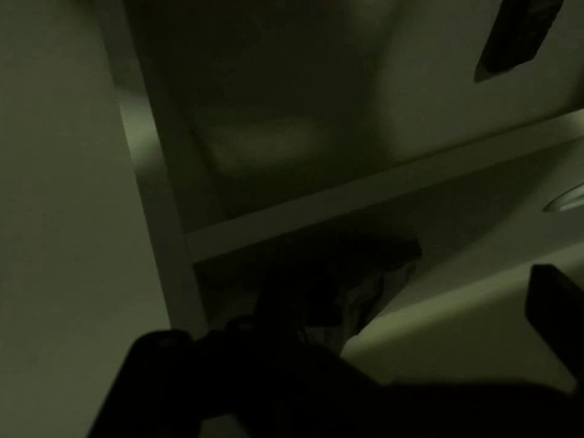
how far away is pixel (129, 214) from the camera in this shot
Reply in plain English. I'd estimate 492 millimeters.
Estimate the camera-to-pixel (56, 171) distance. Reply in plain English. It's about 405 millimeters away.
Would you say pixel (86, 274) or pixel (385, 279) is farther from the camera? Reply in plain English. The more distant is pixel (86, 274).
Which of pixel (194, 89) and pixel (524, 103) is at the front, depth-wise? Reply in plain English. That's pixel (194, 89).
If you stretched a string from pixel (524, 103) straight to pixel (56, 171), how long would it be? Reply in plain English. Close to 541 millimeters.
